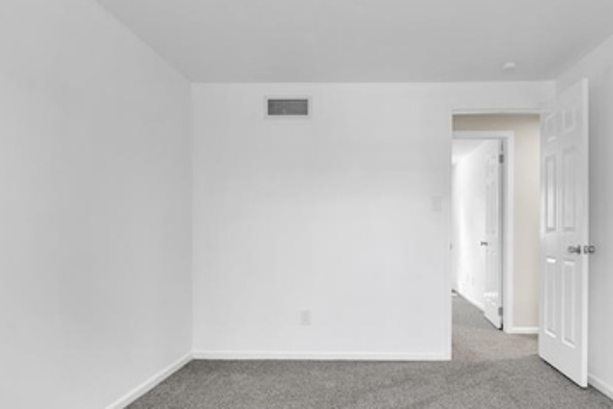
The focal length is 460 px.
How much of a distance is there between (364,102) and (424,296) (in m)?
1.62

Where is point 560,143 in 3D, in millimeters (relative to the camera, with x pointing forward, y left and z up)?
(2985, -1777, 421)

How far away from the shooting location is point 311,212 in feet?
12.1

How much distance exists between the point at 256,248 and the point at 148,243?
2.96 feet

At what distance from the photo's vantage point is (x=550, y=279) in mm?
3122

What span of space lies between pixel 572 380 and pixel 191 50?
10.9 ft

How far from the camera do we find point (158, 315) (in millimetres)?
3192

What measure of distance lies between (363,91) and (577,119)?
161 cm

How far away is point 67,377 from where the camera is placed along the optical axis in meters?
2.25

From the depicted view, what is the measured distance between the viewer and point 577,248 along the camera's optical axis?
8.71 feet

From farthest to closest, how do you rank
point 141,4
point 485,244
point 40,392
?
1. point 485,244
2. point 141,4
3. point 40,392

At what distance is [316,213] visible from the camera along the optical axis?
3678mm

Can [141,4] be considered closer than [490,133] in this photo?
Yes

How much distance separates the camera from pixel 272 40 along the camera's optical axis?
9.69 feet

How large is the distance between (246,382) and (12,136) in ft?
6.43

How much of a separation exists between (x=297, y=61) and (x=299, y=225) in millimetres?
1242

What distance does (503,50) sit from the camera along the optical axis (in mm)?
2911

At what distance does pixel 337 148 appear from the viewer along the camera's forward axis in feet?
12.1

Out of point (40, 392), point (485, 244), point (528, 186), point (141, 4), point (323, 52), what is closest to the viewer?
point (40, 392)

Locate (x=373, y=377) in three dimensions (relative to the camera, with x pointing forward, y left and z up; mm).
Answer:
(3054, -479, -1206)

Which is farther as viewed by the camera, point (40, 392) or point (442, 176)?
point (442, 176)

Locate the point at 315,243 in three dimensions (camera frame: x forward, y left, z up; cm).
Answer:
(367, -9, -32)
